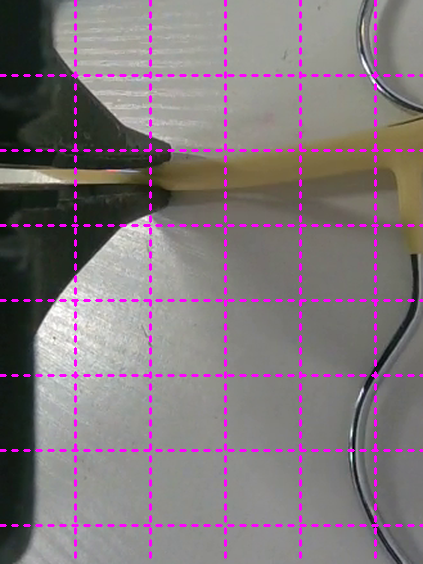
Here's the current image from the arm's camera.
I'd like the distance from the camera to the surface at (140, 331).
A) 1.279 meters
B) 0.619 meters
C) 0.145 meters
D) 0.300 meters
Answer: C
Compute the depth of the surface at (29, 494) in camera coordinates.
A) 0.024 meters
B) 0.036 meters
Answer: B
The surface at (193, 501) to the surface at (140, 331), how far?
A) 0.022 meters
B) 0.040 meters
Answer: B
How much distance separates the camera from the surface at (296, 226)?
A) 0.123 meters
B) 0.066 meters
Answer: A
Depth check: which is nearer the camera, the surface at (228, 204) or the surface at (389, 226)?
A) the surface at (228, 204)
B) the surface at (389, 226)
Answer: B
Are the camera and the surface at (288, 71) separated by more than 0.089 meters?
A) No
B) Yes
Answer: B
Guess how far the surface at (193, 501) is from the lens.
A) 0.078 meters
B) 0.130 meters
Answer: B
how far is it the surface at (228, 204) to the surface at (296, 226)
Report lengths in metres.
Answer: 0.020 meters
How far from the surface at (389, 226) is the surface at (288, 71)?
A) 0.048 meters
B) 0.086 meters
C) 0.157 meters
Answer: A
